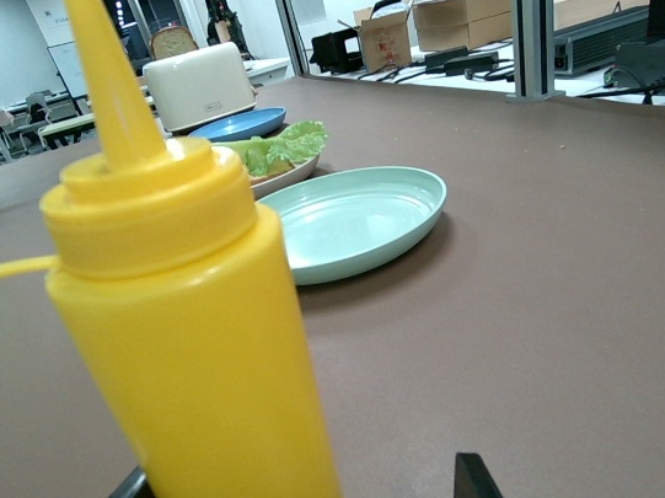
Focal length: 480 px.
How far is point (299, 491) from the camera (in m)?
0.110
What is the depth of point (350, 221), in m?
0.419
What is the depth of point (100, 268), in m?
0.077
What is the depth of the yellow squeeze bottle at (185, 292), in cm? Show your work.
Actual span ≈ 4.0 cm
Edge pixels: (66, 321), (288, 269)
Span in pixels = √((288 − 66)² + (321 − 269)²) = 228 px
Distance = focal length × actual span / span in pixels = 480 × 4.0 / 228 = 8.4 cm
